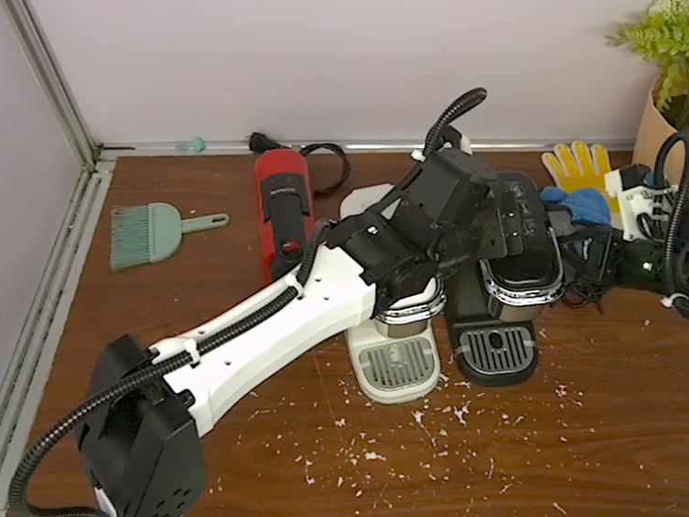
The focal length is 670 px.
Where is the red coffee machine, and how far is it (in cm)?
(285, 189), 91.3 cm
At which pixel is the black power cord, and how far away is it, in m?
(257, 141), 1.242 m
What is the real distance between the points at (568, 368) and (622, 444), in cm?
12.1
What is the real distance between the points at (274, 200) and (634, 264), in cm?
45.9
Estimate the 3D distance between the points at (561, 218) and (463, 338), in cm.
23.7
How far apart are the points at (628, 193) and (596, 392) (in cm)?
30.8
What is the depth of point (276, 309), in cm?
51.7
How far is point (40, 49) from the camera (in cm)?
106.9
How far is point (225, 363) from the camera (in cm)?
48.4
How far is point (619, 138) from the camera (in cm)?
125.0
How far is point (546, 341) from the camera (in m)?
0.98
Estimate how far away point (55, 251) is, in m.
1.16
